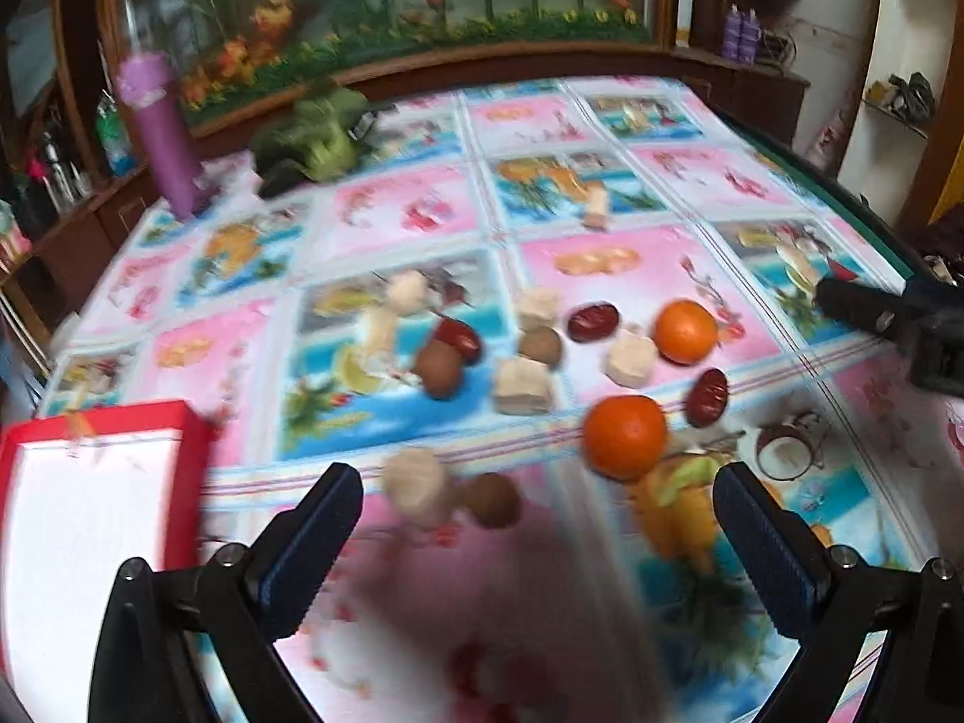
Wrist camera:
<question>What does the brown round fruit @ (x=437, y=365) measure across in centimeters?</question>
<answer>I'd estimate 2.4 centimeters.</answer>
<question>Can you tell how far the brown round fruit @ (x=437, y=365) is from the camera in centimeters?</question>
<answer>The depth is 17.4 centimeters.</answer>
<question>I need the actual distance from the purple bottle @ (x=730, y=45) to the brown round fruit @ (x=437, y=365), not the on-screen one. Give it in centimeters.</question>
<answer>It comes to 152.0 centimeters.</answer>
